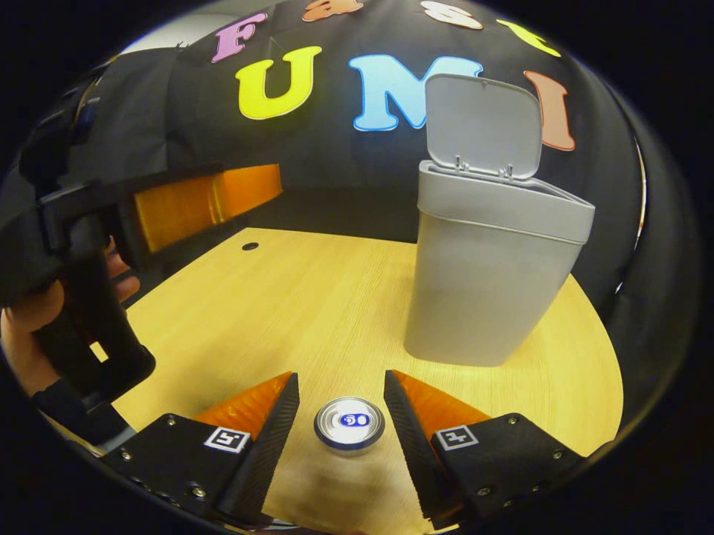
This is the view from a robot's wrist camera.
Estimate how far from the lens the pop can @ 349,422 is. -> roughly 144 millimeters
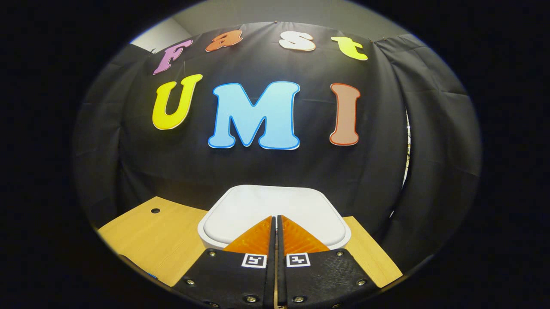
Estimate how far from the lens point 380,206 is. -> roughly 553 millimeters
